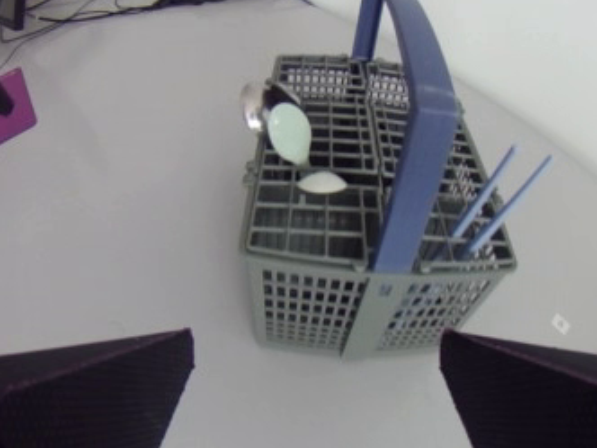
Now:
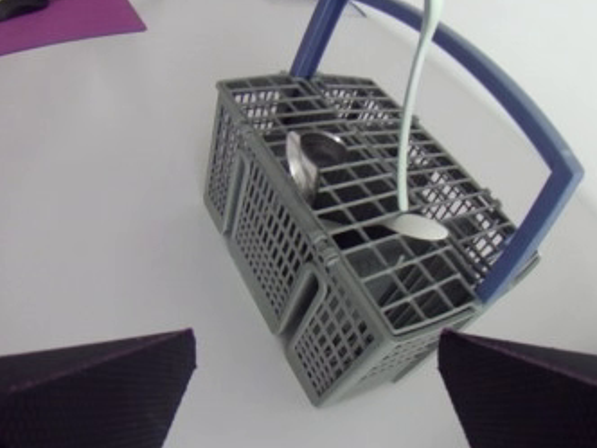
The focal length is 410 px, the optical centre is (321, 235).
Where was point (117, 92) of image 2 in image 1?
[1, 240]
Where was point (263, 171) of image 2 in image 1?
out of view
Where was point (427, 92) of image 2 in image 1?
hidden
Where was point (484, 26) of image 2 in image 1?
out of view
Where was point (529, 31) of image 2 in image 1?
out of view
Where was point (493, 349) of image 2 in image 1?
on the gripper
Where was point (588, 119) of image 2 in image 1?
out of view
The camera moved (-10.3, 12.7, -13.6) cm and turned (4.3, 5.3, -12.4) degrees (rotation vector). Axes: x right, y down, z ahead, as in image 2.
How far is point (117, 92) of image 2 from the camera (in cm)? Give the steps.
Match in image 1: (1, 240)
Lens distortion: too large to triangulate
Depth ≈ 42.9 cm
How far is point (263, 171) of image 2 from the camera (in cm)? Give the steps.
Match in image 1: out of view, so can't triangulate
Depth ≈ 24.7 cm
